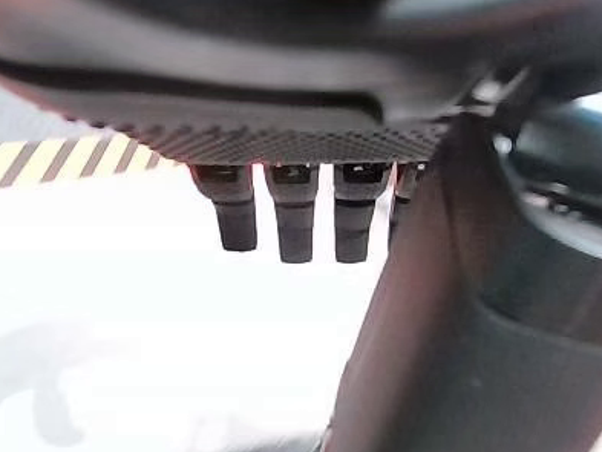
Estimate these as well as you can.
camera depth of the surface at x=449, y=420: 55 mm
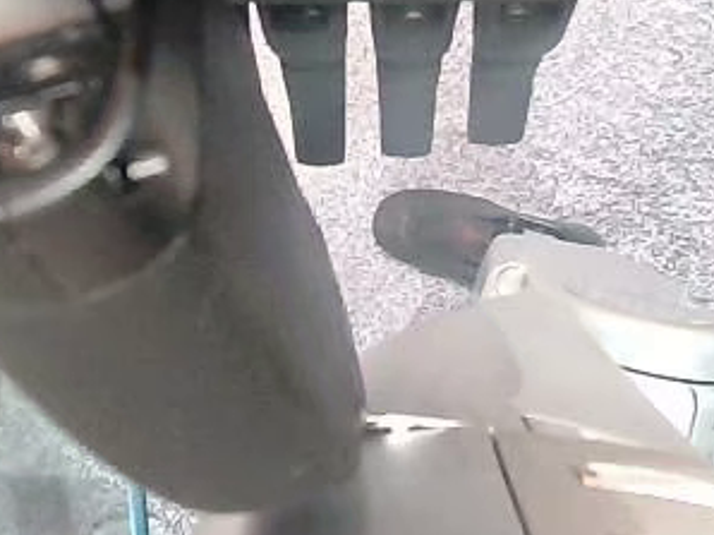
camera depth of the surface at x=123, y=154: 54 mm
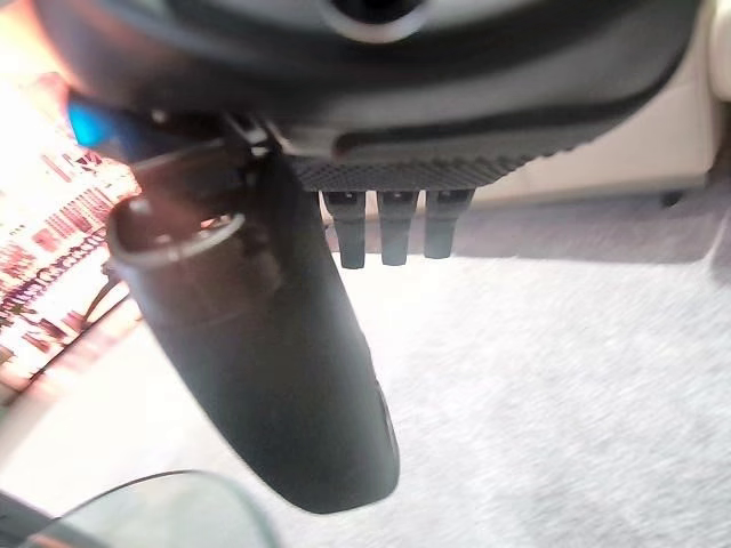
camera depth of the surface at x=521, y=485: 439 mm
